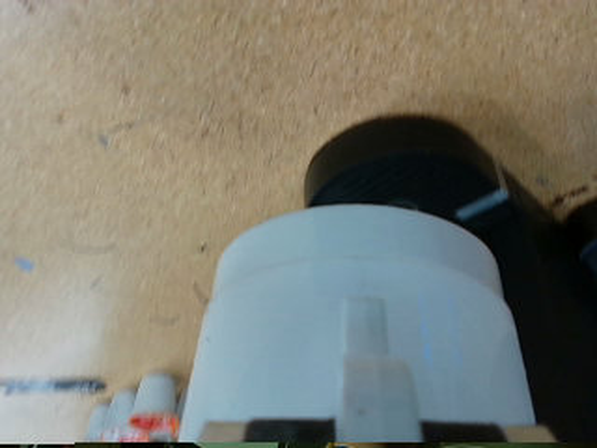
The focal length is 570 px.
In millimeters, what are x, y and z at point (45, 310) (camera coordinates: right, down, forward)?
(-227, 76, 498)

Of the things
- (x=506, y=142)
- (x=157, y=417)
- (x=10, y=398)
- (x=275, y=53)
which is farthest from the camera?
(x=10, y=398)

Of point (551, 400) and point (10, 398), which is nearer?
point (551, 400)

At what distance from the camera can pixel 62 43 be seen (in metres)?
0.290

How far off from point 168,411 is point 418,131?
41.4 centimetres

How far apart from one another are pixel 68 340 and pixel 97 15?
1.182 feet

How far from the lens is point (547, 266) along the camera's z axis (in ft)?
1.133

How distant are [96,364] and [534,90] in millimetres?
485

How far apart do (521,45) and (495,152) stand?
0.079 m

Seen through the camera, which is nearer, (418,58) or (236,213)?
(418,58)

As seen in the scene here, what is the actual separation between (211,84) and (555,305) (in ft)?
0.747

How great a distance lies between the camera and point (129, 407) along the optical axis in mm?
619

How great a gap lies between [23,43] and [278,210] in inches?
7.24

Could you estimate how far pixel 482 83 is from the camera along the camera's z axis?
0.318 m

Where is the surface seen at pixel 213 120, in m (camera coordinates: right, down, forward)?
(-0.055, -0.060, 0.332)

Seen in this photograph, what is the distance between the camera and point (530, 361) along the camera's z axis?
31.5cm

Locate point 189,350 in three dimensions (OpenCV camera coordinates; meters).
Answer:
(-0.118, 0.126, 0.568)

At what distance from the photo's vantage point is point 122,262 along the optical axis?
1.452 ft

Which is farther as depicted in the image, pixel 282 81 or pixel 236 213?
pixel 236 213

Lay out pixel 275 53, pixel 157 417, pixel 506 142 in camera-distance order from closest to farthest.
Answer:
1. pixel 275 53
2. pixel 506 142
3. pixel 157 417

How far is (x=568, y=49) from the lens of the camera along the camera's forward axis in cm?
30.2

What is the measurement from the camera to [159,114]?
328 mm

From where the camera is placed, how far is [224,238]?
42.3 cm
